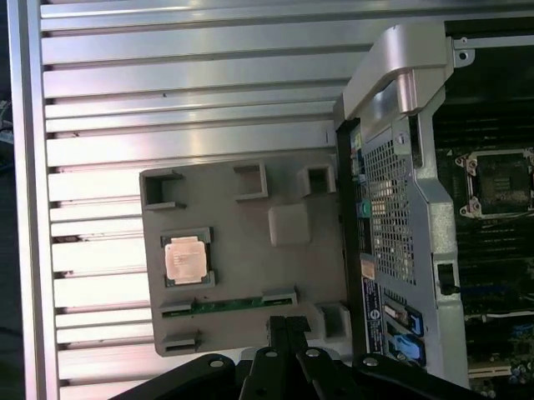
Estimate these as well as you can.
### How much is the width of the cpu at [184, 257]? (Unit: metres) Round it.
roughly 0.04 m

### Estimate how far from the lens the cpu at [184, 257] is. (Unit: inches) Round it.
roughly 14 in

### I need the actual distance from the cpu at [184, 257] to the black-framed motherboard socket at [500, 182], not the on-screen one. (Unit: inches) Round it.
roughly 14 in

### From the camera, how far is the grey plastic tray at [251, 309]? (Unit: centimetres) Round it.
roughly 36 cm

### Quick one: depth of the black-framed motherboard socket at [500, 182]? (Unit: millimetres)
roughly 362 mm

